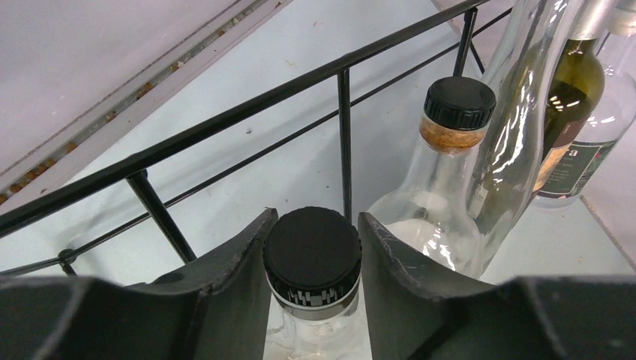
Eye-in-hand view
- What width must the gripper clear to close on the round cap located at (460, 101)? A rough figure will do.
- approximately 27 mm
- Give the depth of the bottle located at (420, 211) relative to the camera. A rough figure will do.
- approximately 188 mm
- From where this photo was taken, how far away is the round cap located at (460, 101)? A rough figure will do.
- approximately 133 mm
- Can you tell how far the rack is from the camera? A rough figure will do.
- approximately 90 mm
